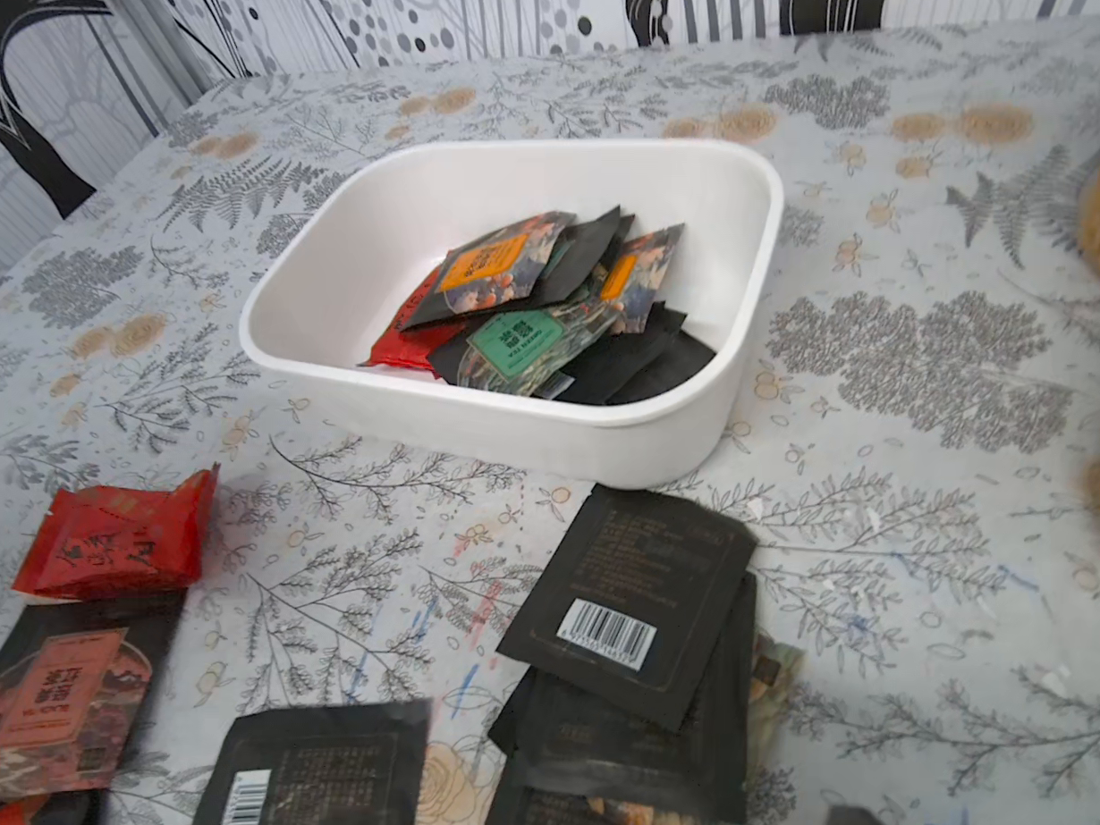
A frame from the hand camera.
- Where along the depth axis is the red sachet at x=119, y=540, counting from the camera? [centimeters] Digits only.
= 28.4
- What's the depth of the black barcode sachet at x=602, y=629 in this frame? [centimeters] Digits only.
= 22.6
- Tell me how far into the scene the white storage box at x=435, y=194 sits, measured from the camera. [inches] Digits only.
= 14.0
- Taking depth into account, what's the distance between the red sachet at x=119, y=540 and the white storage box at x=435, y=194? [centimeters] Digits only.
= 23.8
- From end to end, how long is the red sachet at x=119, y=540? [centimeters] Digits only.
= 8.6
